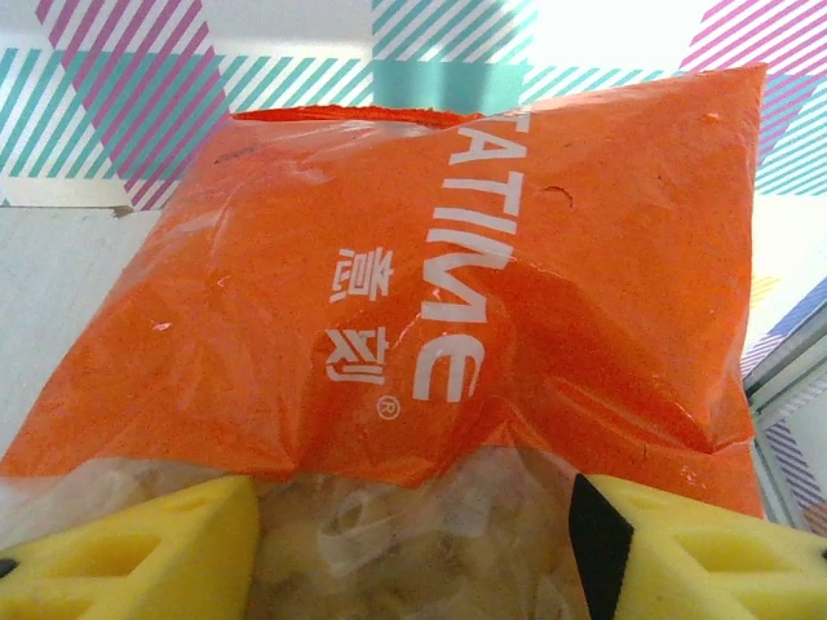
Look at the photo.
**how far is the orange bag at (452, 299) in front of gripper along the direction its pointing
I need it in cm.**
approximately 2 cm

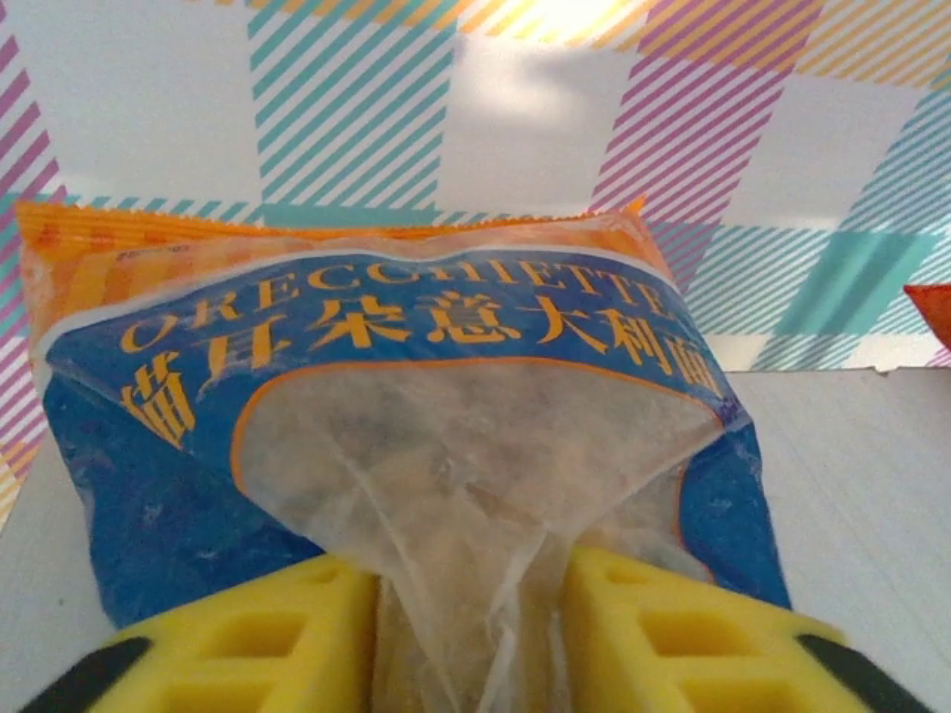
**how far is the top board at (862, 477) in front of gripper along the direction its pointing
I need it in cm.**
approximately 9 cm

